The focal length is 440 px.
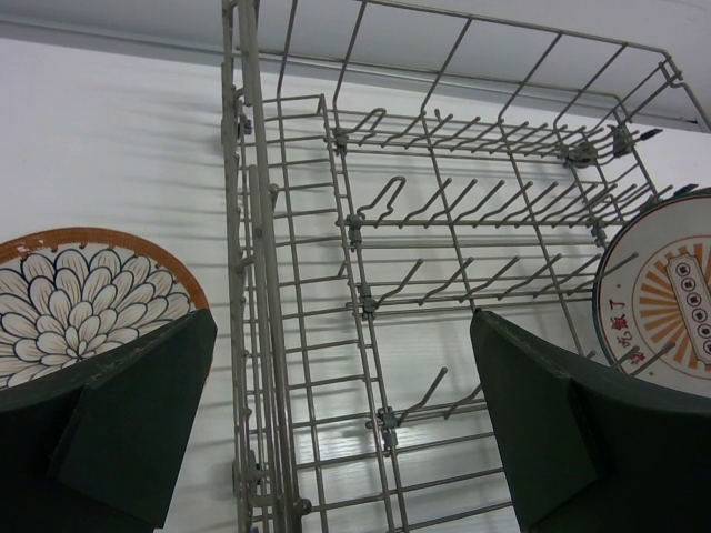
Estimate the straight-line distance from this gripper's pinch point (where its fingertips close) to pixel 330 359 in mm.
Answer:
252

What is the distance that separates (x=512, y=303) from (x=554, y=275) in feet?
0.194

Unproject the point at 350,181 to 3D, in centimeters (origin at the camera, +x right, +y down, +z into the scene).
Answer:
(-1.0, -9.5, 48.1)

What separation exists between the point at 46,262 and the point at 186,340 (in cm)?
30.4

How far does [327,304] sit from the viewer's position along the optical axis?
1.353 feet

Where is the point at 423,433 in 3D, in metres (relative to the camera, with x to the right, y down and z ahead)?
(0.057, 0.147, 0.382)

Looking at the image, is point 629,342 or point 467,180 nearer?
point 629,342

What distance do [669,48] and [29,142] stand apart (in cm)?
85.3

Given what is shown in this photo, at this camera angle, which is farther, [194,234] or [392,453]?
[194,234]

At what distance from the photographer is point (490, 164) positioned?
0.548 metres

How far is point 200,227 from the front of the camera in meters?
0.420

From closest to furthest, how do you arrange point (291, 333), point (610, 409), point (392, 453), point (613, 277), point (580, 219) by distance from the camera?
point (610, 409) → point (392, 453) → point (291, 333) → point (613, 277) → point (580, 219)

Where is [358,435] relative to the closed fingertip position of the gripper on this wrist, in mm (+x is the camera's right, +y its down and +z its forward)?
(6, 124, 219)

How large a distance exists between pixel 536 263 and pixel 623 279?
3.67 inches

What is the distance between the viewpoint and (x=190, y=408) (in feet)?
0.430

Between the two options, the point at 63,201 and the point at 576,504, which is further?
the point at 63,201

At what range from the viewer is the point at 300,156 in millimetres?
473

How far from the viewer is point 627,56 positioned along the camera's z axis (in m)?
0.659

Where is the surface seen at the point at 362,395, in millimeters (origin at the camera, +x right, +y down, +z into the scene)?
(3, 114, 385)

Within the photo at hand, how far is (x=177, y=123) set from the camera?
0.466 m

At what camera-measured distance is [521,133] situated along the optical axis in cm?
59.1

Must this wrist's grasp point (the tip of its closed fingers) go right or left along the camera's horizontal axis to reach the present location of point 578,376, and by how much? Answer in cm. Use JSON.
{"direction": "right", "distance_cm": 5.0}

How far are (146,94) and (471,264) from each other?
401 mm

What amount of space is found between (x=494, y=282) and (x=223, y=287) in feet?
0.928

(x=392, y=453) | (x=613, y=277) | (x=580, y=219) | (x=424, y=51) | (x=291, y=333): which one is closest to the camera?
(x=392, y=453)

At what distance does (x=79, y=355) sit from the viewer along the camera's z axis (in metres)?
0.340

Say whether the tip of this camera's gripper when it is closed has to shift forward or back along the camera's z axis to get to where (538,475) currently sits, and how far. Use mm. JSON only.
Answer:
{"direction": "back", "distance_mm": 52}
